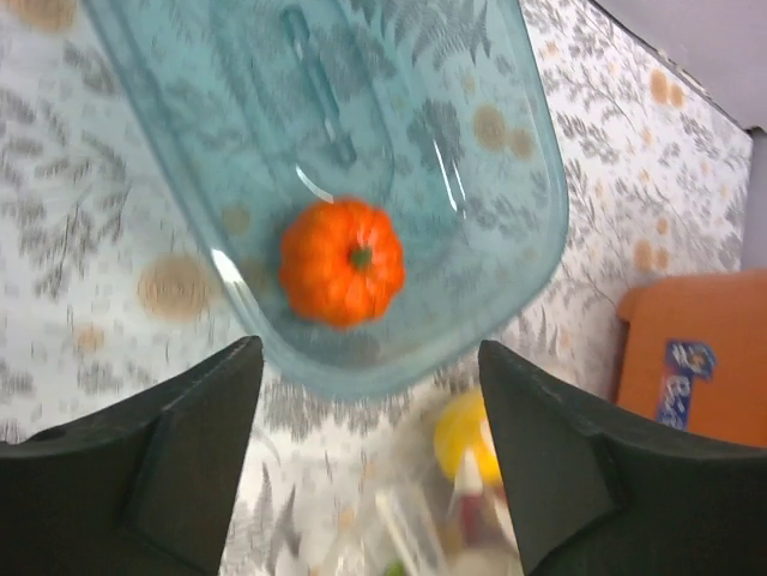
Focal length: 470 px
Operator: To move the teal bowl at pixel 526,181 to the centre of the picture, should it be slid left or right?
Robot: left
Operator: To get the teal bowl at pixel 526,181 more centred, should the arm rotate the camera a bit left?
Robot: no
